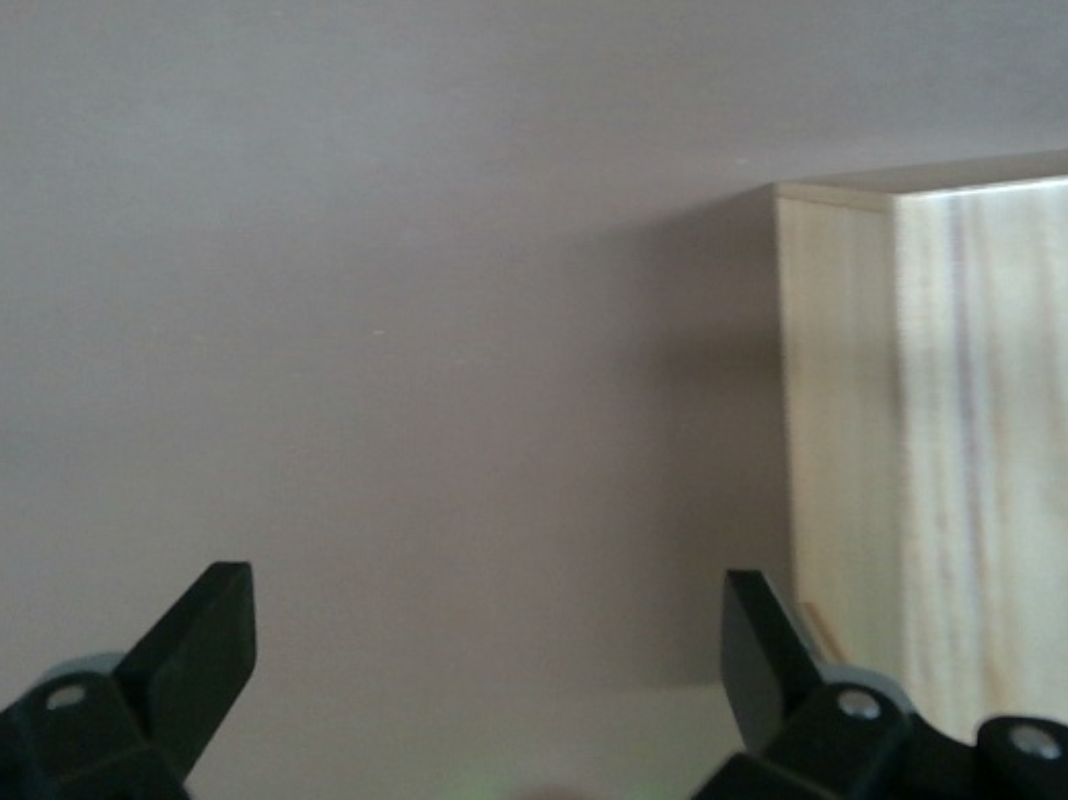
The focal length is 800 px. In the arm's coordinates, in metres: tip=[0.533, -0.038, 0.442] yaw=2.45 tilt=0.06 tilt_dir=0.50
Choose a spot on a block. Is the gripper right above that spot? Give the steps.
Block: at (988, 311)
Spot straight below the gripper: (540, 311)
Error right in the image ≈ 0.224 m
Error up in the image ≈ 0.027 m
Image right, in the arm's axes = (cos(yaw), sin(yaw)) = (cos(2.45), sin(2.45)) = (-0.770, 0.638)
Image up, in the arm's axes = (-sin(yaw), cos(yaw)) = (-0.638, -0.770)
Move = error right * image right + error up * image up = 0.224 * (-0.770, 0.638) + 0.027 * (-0.638, -0.770) = (-0.190, 0.122) m
New position = tip + move = (0.533, -0.038) + (-0.190, 0.122) = (0.343, 0.084) m
Distance to move = sqrt((-0.190)^2 + 0.122^2) = 0.226 m
Lined up (within 0.02 m)? 0.226 >= 0.02, so no
